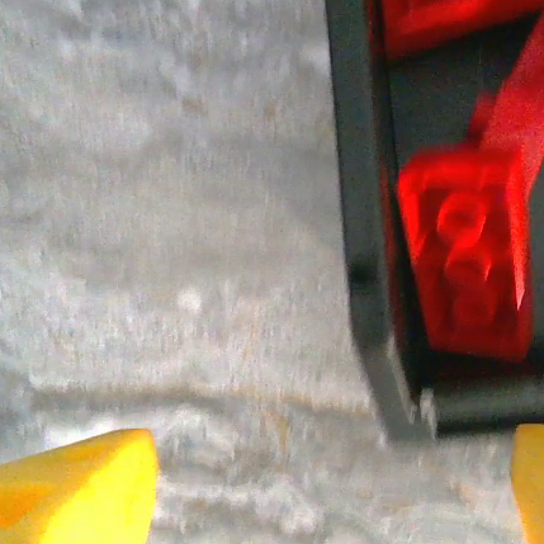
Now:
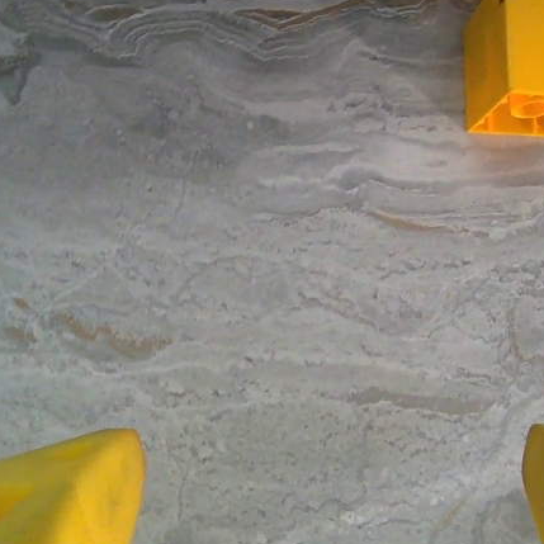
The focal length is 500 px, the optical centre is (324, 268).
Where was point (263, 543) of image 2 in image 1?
out of view
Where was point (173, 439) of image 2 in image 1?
out of view
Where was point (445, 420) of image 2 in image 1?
out of view
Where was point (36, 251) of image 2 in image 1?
out of view
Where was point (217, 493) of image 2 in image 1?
out of view
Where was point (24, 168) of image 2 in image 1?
out of view
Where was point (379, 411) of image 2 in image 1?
out of view
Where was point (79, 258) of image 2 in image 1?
out of view
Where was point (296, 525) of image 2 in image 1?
out of view
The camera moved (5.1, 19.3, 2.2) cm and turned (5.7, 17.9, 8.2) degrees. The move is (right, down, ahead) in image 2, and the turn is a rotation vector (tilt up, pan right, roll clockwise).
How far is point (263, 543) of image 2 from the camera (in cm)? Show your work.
Same point in image 1: out of view, so can't triangulate
Estimated depth ≈ 14.9 cm
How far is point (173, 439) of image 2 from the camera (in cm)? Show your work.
Same point in image 1: out of view, so can't triangulate
Estimated depth ≈ 14.9 cm
